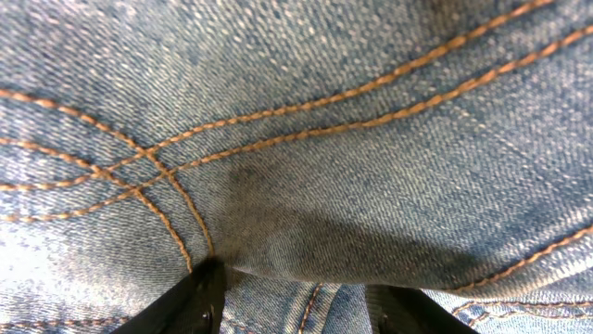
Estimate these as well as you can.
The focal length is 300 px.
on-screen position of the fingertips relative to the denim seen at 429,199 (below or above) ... Below
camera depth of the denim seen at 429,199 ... 69mm
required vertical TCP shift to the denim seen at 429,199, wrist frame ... Up 35mm
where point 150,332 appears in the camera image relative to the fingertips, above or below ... Below
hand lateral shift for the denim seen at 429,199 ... Right 31mm
